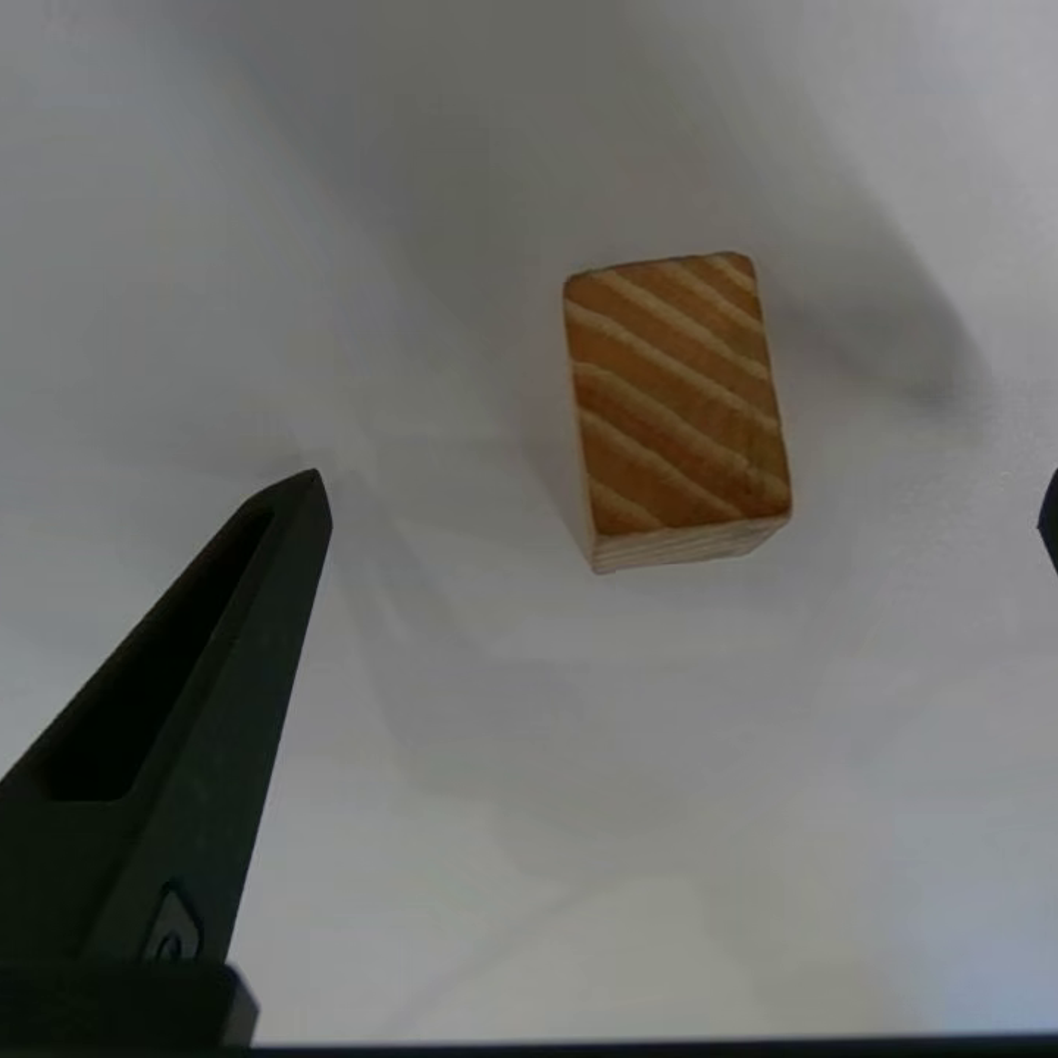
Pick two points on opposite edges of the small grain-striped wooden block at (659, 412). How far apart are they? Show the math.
Real size ≈ 2.5 cm
Edge pixels: (577, 422), (778, 399)
Size in the image = √((778 − 577)² + (422 − 399)²) = 202 px
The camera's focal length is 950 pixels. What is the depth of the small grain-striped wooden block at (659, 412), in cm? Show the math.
Distance = focal length × real size / size in the image = 950 × 2.5 / 202 = 11.8 cm
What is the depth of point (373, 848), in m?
0.180
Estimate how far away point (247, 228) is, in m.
0.113
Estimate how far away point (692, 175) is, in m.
0.117
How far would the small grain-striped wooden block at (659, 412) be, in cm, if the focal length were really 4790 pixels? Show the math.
Distance = focal length × real size / size in the image = 4790 × 2.5 / 202 = 59.3 cm
